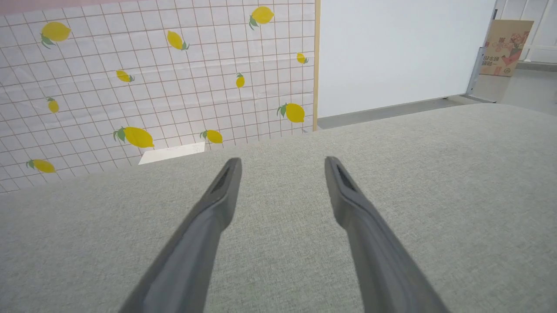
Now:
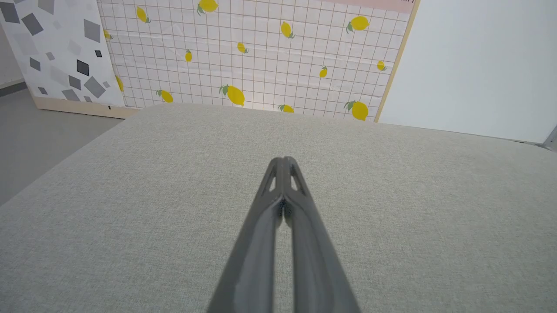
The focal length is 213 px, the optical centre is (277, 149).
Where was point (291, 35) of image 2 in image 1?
[185, 46]
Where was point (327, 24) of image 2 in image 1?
[226, 24]
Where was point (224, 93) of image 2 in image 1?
[122, 138]
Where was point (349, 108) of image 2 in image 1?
[283, 114]
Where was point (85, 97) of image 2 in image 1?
out of view
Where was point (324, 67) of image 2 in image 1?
[239, 74]
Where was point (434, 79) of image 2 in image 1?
[357, 60]
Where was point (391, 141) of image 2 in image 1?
[350, 163]
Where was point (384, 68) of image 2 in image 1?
[306, 59]
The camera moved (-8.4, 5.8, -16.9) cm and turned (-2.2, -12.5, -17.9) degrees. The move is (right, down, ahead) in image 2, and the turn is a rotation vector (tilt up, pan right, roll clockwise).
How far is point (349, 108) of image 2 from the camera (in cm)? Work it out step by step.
Same point in image 1: (283, 114)
Lens distortion: small
Corrected for the turn = (283, 114) rotated by (2.2, 12.5, 17.9) degrees = (342, 115)
Shift in x = 342 - 349 = -7 px, too small to triangulate
Depth: about 100.8 cm
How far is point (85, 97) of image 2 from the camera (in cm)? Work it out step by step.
Same point in image 1: out of view, so can't triangulate
Depth: about 106.5 cm
